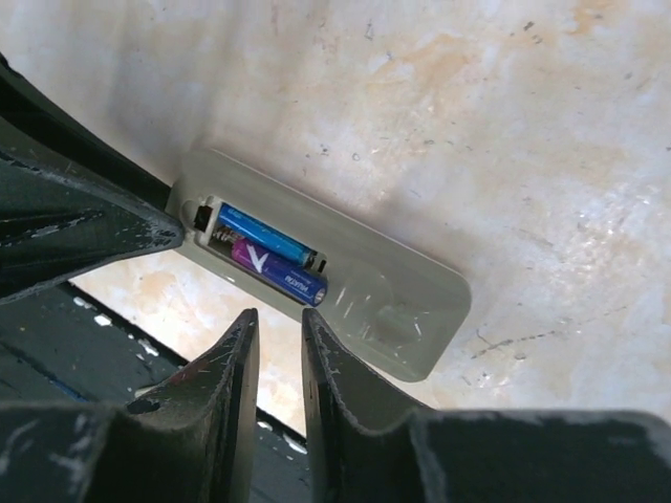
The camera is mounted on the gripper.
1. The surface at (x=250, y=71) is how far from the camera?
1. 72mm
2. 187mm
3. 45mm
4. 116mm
2.
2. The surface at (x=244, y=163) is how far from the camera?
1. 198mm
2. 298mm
1.
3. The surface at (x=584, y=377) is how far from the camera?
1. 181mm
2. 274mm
1.
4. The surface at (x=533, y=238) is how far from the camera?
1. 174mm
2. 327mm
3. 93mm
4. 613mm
1.
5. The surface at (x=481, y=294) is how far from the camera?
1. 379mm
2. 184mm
2.
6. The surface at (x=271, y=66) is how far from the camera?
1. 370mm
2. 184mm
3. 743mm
2.
